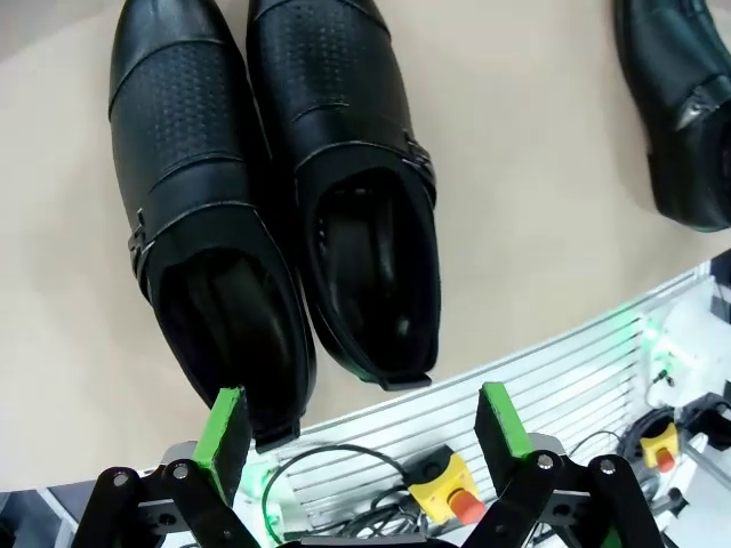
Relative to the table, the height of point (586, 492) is 0.21 m.
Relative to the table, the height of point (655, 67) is 0.03 m.
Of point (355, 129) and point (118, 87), point (118, 87) is lower.
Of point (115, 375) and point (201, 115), point (201, 115) is higher.
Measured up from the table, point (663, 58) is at 0.04 m.
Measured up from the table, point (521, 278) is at 0.00 m.
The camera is 0.26 m above the table.
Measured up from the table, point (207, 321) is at 0.08 m.
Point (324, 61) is 0.06 m above the table.
